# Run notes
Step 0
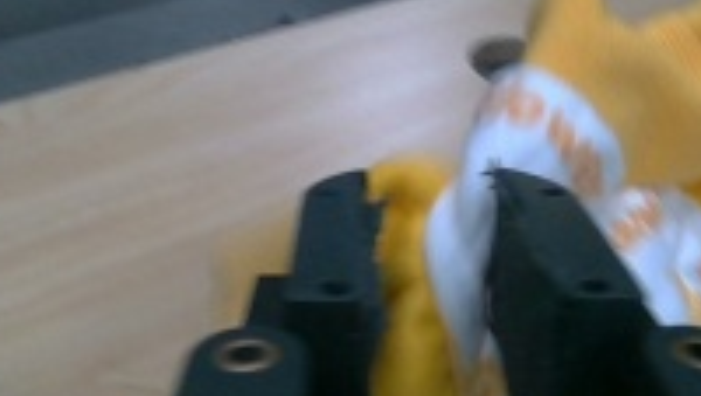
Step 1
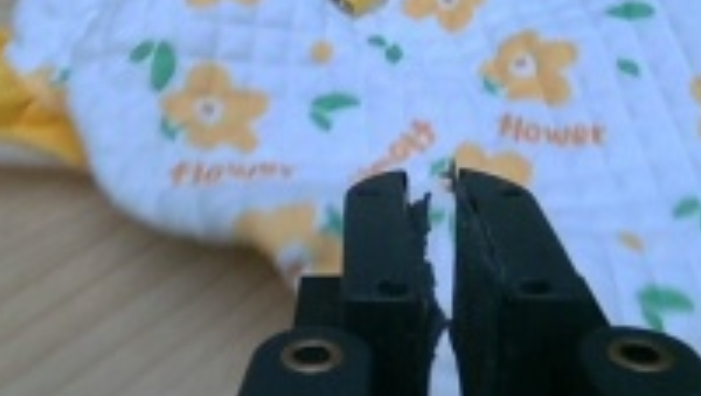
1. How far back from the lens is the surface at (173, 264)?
Its depth is about 19.7 cm.
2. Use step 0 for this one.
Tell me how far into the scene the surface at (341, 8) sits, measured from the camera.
150.5 cm from the camera.
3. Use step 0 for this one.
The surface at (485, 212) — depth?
10.3 cm or so.
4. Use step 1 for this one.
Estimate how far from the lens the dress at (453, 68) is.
Its depth is about 22.3 cm.
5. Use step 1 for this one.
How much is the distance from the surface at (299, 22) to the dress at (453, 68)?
About 4.7 cm apart.
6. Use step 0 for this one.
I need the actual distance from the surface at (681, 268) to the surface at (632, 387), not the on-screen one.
Around 8.5 cm.
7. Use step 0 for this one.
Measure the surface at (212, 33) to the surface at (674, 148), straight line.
Just about 135.5 cm.
